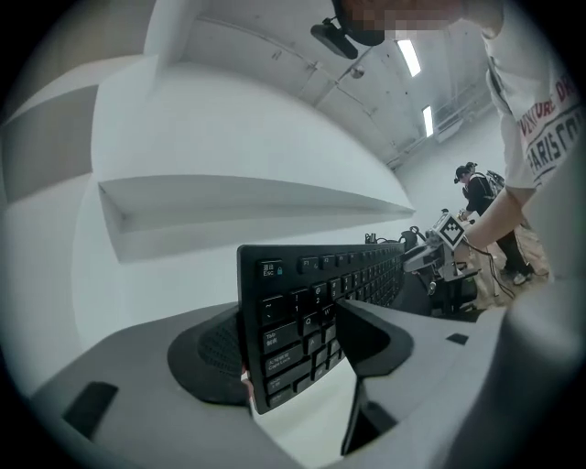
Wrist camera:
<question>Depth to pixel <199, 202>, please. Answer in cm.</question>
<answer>38.6 cm</answer>
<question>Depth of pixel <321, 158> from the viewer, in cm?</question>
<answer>73.4 cm</answer>
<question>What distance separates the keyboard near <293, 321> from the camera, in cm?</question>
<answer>9.4 cm</answer>
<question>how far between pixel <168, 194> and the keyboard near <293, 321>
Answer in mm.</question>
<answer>434 mm</answer>
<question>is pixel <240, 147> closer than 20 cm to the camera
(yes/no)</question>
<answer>no</answer>
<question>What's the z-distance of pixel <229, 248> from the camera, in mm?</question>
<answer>427 mm</answer>
